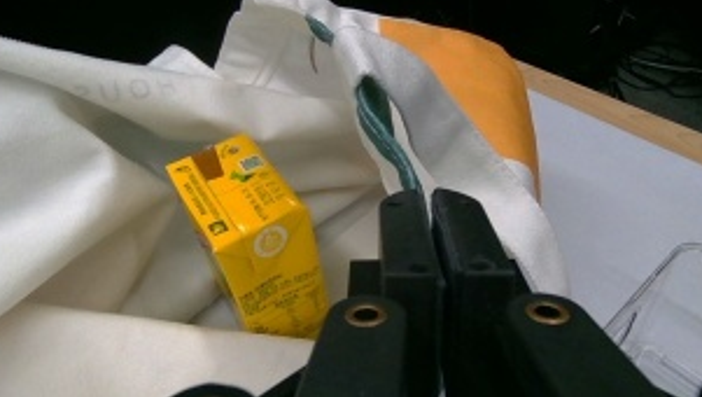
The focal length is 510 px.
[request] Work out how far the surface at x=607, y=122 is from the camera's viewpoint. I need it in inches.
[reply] around 16.8 inches
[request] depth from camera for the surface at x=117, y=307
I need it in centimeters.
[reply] around 25.8 centimeters
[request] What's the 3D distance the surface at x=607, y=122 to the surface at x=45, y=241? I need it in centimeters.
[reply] around 41.6 centimeters
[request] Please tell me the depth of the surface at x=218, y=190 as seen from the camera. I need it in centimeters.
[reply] around 21.1 centimeters
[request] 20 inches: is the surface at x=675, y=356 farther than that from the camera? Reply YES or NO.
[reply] NO
